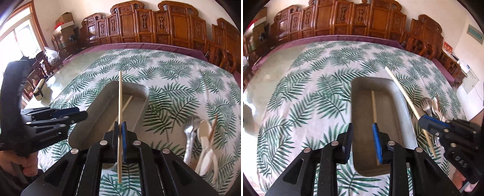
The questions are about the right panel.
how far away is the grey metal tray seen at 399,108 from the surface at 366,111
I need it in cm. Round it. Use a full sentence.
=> The segment joining the surface at 366,111 and the grey metal tray seen at 399,108 has a length of 8 centimetres.
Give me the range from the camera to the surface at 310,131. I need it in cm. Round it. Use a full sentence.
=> Along the camera's viewing axis, the surface at 310,131 is 18 centimetres out.
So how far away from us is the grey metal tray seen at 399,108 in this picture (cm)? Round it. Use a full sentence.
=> Relative to the camera, the grey metal tray seen at 399,108 sits at a depth of 22 centimetres.
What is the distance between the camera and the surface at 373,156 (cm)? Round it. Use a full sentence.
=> The range from the camera to the surface at 373,156 is 17 centimetres.
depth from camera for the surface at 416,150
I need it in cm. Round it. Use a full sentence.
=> The depth of the surface at 416,150 is 6 centimetres.
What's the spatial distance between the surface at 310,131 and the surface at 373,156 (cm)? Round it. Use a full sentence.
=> A straight line from the surface at 310,131 to the surface at 373,156 would be 15 centimetres long.
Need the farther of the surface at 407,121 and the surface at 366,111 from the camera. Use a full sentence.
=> Of the surface at 407,121 and the surface at 366,111, the one with the larger depth is the surface at 366,111.
